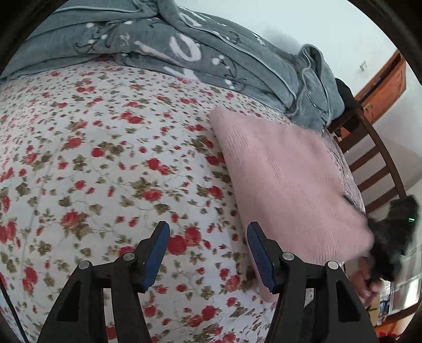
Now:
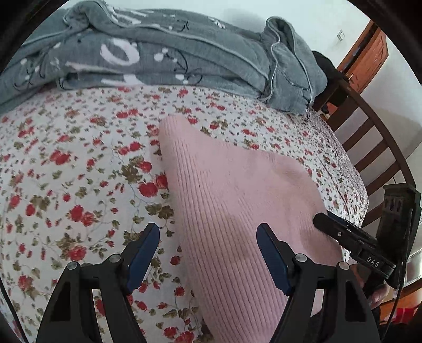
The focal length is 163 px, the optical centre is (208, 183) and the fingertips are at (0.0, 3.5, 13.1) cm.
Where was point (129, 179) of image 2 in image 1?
[198, 149]
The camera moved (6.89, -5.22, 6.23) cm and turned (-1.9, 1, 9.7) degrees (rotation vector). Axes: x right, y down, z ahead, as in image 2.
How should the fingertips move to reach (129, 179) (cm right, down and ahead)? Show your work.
Same point in image 1: (198, 149)
Lens distortion: too large to triangulate
Depth by eye ≈ 18.7 cm
Right of the camera ≈ -9.8 cm
Down from the camera ≈ -0.6 cm
Offset = (right, down, depth) - fingertips = (-9.8, -0.6, 18.7) - (0.0, 3.5, 13.1) = (-9.8, -4.1, 5.6) cm
Between the fingers? no
